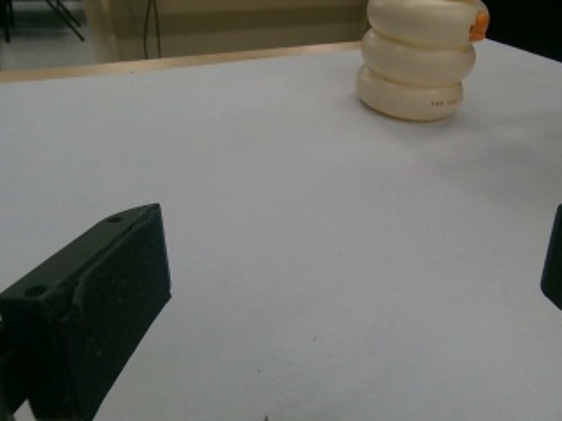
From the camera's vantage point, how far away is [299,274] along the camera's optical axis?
0.19 meters

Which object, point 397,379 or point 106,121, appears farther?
point 106,121

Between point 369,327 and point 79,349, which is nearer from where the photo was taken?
point 79,349

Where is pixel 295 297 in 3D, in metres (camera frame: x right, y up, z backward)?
(0.007, -0.040, -0.177)

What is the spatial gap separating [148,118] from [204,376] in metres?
0.23

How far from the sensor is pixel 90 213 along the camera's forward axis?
0.22 meters

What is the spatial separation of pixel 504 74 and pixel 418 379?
480mm

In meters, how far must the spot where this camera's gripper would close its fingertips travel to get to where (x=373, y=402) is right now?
0.07

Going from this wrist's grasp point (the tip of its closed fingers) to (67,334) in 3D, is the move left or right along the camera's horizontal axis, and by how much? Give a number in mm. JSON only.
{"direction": "left", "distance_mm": 52}

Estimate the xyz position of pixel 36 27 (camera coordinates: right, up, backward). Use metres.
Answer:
(-1.821, 1.373, -3.006)

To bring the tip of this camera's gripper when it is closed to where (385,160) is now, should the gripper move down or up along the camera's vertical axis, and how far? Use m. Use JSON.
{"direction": "up", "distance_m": 0.045}

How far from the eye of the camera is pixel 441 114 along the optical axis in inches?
12.96

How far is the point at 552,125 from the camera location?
358 mm

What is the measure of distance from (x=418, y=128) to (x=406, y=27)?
85 millimetres

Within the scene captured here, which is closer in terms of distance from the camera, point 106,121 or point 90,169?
point 90,169

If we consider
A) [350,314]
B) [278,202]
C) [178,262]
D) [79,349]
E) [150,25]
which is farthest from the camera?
[150,25]

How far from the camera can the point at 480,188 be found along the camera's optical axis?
258 millimetres

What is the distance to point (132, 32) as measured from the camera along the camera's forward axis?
1429 mm

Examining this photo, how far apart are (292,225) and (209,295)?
0.06m

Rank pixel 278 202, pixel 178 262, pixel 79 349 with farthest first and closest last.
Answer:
pixel 278 202 > pixel 178 262 > pixel 79 349

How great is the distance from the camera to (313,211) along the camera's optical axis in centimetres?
22.8

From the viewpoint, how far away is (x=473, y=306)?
0.17 metres

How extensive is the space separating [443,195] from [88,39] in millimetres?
3188

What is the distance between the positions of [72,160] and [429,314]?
0.24 metres

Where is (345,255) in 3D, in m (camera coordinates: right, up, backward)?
(0.034, -0.024, -0.199)

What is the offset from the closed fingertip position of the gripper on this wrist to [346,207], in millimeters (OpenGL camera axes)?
(21, 9, -121)

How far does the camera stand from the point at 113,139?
28.4 centimetres
